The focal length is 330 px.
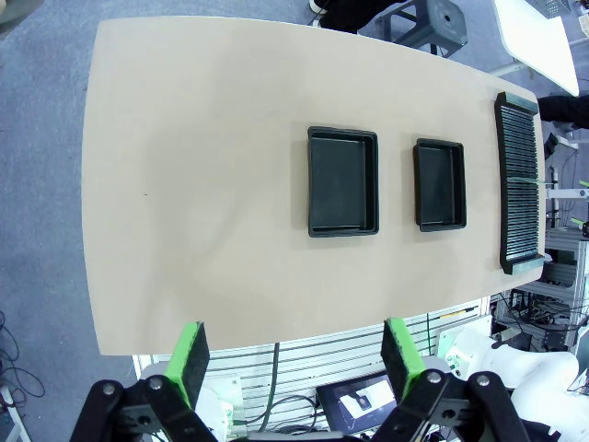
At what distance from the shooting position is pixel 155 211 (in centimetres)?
50.3

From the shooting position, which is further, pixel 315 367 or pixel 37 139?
pixel 37 139

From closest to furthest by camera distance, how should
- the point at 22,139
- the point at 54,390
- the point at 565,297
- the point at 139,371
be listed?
the point at 139,371 < the point at 22,139 < the point at 54,390 < the point at 565,297

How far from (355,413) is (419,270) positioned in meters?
0.388

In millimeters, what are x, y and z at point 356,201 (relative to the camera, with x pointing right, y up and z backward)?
(116, 46, -615)

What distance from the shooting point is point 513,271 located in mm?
731

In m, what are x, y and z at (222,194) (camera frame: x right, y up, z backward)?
(-0.120, 0.051, -0.537)

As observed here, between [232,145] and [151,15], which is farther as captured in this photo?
[151,15]

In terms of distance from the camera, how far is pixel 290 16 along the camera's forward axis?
1.416 metres

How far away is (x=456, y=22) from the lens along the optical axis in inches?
50.45

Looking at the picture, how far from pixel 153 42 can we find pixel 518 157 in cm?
90.2

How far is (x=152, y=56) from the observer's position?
1.567 ft

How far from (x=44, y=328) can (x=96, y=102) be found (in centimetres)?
127.2

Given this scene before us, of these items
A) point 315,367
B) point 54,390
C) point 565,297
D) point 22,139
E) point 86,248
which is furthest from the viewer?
point 565,297

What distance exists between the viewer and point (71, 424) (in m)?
1.202

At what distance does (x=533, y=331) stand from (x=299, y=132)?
1992mm

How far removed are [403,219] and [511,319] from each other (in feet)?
5.636

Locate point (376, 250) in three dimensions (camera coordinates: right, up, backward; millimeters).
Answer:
(161, -48, -638)

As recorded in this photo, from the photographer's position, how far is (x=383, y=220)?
63.8 cm

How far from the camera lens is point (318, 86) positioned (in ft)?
1.891

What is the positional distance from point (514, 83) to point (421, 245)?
2.339 metres

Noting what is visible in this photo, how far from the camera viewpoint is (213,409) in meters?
0.646

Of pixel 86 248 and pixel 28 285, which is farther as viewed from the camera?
pixel 28 285
